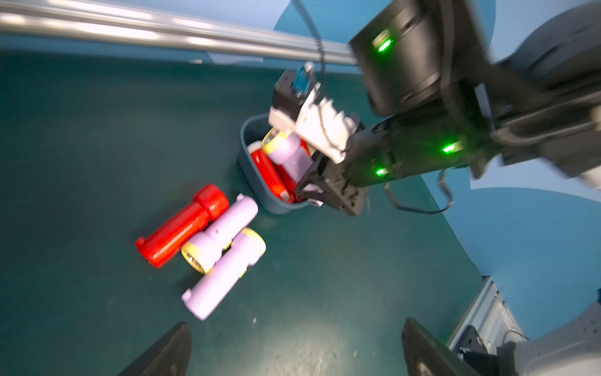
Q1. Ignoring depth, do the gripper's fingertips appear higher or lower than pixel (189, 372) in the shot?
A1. Higher.

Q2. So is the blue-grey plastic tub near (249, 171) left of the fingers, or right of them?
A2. Left.

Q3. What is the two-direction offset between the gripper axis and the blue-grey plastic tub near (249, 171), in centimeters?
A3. 7.9 cm left, 3.4 cm down.

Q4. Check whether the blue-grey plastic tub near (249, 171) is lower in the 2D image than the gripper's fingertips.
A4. No.

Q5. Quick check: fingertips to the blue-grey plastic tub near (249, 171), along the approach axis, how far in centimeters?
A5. Roughly 26.7 cm.

